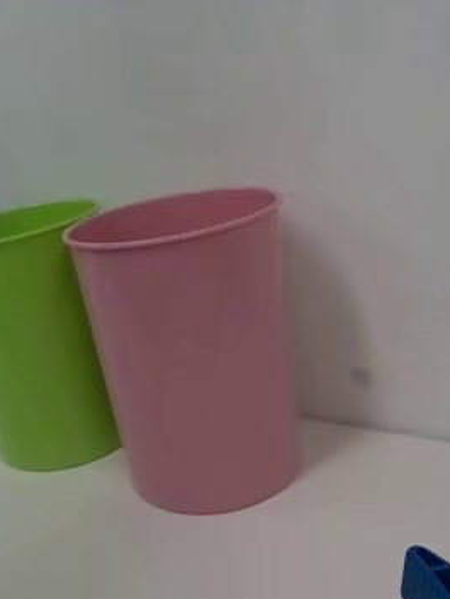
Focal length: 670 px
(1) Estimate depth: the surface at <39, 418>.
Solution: Roughly 22.5 in.
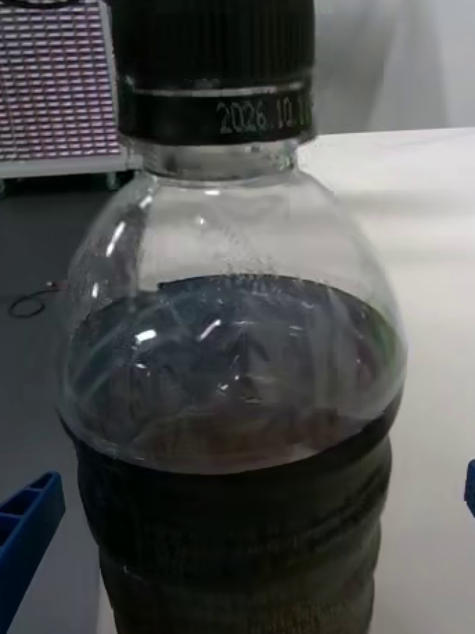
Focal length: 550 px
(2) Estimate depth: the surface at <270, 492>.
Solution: Roughly 3.3 in.
